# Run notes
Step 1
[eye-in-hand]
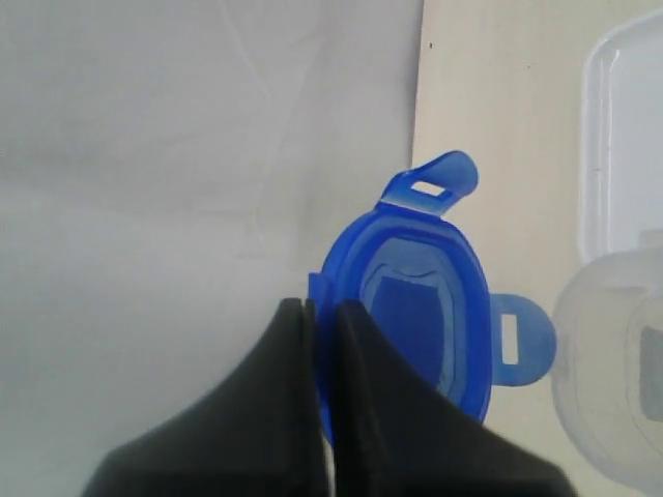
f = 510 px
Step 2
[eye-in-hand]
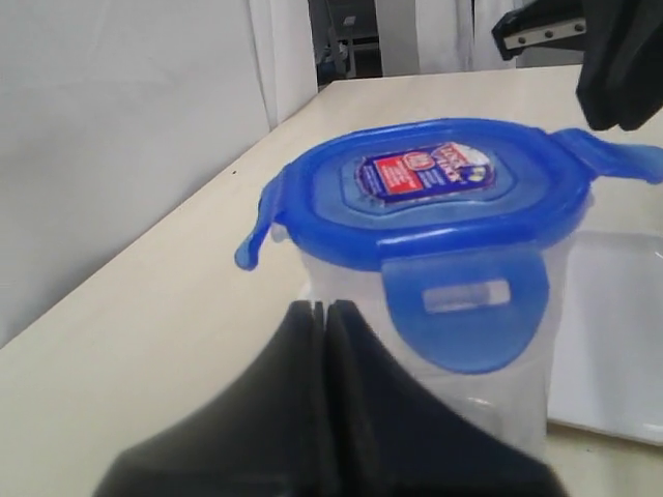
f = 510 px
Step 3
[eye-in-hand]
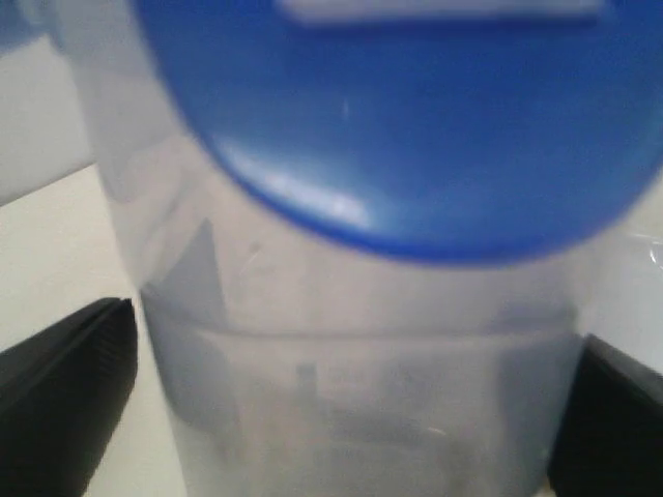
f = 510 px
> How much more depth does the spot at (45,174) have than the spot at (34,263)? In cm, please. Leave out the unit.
13
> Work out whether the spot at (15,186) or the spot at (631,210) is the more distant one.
spot at (15,186)
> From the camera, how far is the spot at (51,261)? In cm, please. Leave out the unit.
32
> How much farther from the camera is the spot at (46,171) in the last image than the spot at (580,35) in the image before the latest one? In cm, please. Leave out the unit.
21
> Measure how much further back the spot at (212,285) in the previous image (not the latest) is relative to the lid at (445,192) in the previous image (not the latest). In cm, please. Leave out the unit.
29
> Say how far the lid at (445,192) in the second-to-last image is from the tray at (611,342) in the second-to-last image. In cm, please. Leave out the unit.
23
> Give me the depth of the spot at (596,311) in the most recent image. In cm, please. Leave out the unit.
26
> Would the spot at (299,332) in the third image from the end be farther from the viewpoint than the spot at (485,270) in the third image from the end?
no
